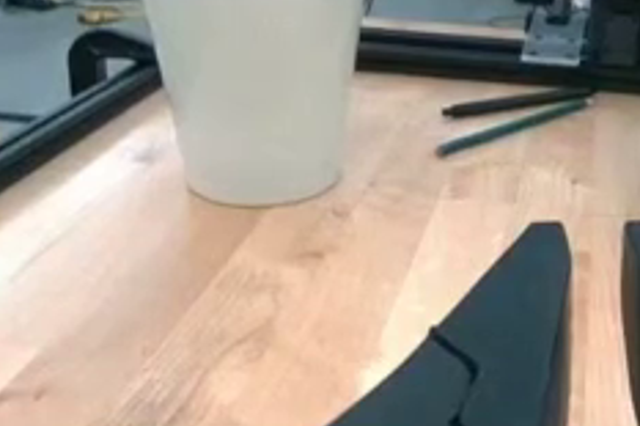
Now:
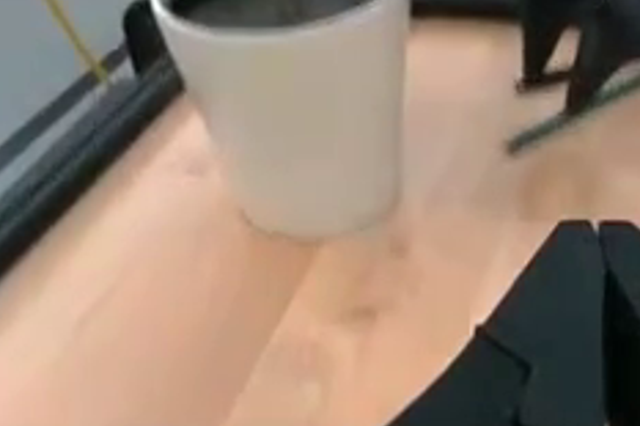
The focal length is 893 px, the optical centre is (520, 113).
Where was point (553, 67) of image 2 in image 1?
[479, 102]
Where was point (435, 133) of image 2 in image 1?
[370, 143]
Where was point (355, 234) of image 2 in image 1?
[298, 205]
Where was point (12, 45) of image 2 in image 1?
out of view
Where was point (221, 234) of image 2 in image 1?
[167, 203]
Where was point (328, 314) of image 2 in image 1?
[275, 256]
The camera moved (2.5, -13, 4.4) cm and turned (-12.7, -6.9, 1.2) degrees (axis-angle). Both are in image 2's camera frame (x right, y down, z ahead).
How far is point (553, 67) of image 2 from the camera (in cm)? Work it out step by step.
In image 1: (479, 102)
Lens distortion: small
Corrected for the turn = (479, 102) rotated by (12.7, 6.9, -1.2) degrees = (585, -101)
Shift in y = -101 - 67 = -168 px
Pixels from centre = -101 - 113 = -214 px
Depth = (focal length * move down - pixels from centre * move ahead) / shift = (893 * (-13) - (-214) * 4.4) / (-168) = (-11609 - (-941.6)) / (-168) = -10667.4 / (-168) = 63.5 cm
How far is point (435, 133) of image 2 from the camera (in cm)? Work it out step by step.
In image 1: (370, 143)
Lens distortion: small
Corrected for the turn = (370, 143) rotated by (12.7, 6.9, -1.2) degrees = (476, -54)
Shift in y = -54 - 133 = -187 px
Pixels from centre = -54 - 113 = -167 px
Depth = (focal length * move down - pixels from centre * move ahead) / shift = (893 * (-13) - (-167) * 4.4) / (-187) = (-11609 - (-734.8)) / (-187) = -10874.2 / (-187) = 58.2 cm
